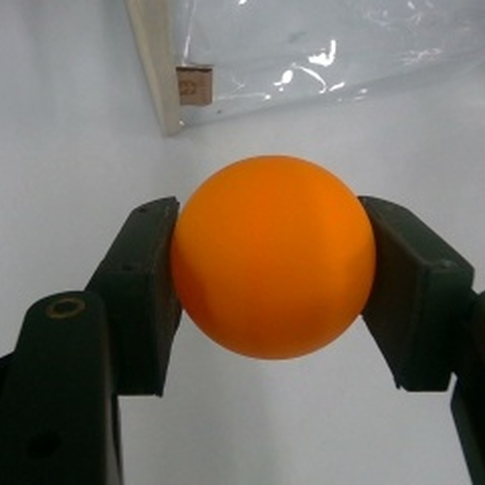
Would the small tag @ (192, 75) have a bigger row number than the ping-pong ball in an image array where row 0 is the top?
no
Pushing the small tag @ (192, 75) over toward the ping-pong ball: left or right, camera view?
right
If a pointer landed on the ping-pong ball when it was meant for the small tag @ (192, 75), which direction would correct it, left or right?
left
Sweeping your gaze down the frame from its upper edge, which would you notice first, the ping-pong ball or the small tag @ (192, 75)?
the small tag
